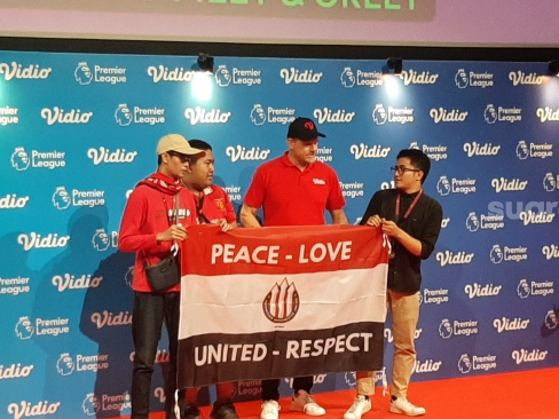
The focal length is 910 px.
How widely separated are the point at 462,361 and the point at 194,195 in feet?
8.24

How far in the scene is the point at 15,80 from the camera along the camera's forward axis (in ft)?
18.2

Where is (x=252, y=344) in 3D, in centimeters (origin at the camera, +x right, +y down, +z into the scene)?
(-15, 77, 519)

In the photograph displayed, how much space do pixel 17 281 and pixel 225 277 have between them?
1.38 meters

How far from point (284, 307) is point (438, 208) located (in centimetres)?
110

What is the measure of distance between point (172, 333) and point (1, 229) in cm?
129

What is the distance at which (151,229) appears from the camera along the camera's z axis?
196 inches

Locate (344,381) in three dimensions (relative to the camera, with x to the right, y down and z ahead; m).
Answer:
(0.45, 1.19, 6.26)

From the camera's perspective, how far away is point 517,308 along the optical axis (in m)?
6.68

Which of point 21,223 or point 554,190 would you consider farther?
point 554,190

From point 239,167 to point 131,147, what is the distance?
736mm

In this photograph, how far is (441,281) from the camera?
6.48 metres

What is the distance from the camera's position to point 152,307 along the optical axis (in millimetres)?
5000

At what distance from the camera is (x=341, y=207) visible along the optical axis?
5.72m

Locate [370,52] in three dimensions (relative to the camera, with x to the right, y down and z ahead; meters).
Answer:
(0.66, -1.15, 6.59)

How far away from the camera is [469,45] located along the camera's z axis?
6.67 metres

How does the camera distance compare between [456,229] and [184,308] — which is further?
[456,229]

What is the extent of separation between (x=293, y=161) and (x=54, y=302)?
173 cm

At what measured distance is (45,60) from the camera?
221 inches

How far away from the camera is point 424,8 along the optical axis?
657 cm

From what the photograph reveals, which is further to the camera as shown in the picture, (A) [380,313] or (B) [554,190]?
(B) [554,190]
